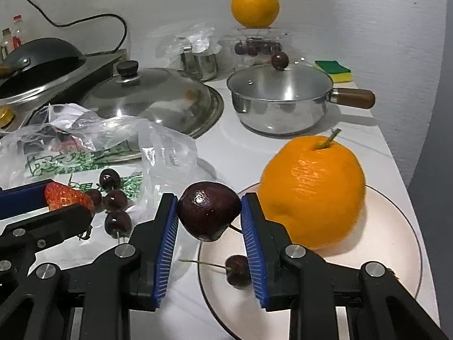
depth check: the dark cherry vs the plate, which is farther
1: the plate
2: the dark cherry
1
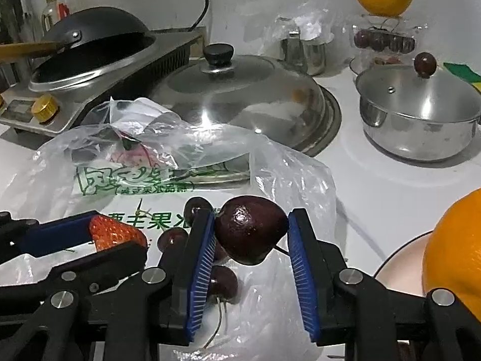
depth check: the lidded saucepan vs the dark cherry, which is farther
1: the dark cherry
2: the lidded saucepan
2
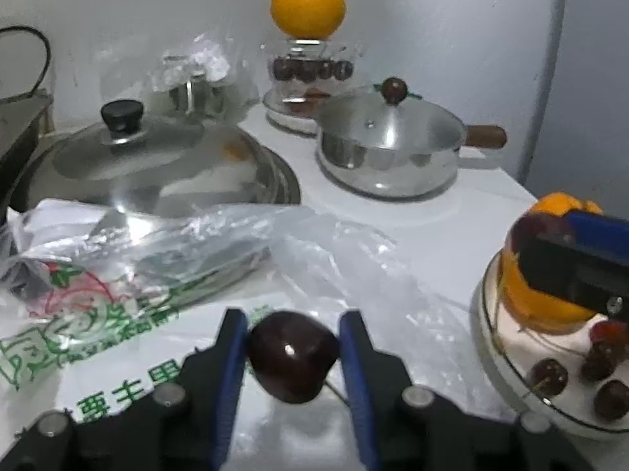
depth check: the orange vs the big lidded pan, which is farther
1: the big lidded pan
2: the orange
2
